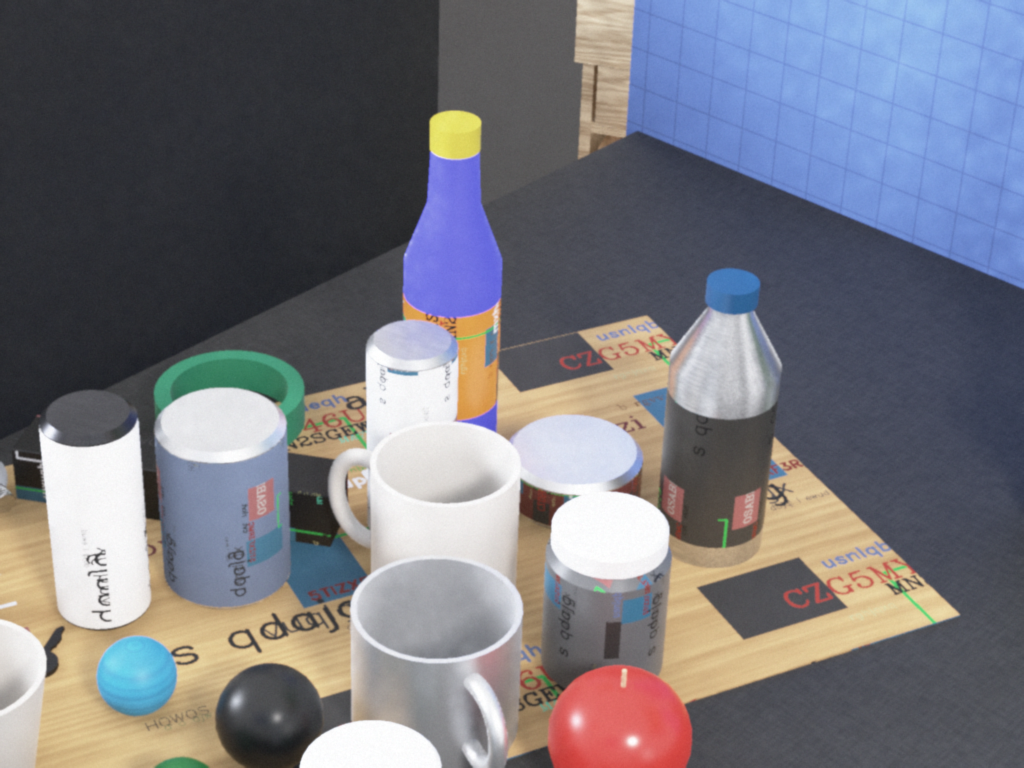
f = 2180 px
Operator: Work out how far the bottle at pixel (720,428) is from the camera's viewpoint. A rough figure will do.
Robot: Depth: 125 cm.
Operator: Let me know the depth of the point at (648,470). A rough figure will do.
Robot: 139 cm from the camera.
Operator: In this picture, how far from the camera is the jar at pixel (605,587)? A rough figure will do.
Robot: It's about 116 cm away.
Operator: Work out how far the point at (549,576) is from the camera's viewpoint. A rough figure will do.
Robot: Estimated at 118 cm.
